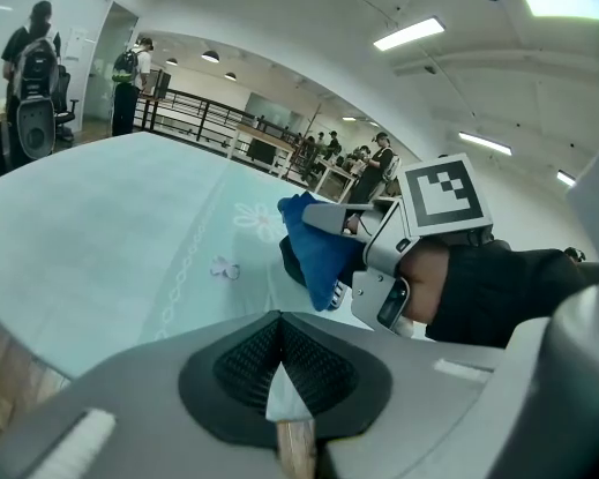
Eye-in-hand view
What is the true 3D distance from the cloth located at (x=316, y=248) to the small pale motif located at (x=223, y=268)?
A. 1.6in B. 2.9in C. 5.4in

C. 5.4in

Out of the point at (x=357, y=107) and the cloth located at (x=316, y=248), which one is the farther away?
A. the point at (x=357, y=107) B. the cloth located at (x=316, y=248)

A. the point at (x=357, y=107)

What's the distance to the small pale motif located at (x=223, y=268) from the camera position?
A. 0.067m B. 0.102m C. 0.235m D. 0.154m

C. 0.235m

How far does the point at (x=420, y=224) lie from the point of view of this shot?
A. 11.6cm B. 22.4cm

A. 11.6cm

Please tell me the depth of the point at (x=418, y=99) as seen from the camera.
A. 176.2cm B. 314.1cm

B. 314.1cm

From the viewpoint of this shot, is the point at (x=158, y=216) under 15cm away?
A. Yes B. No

B. No

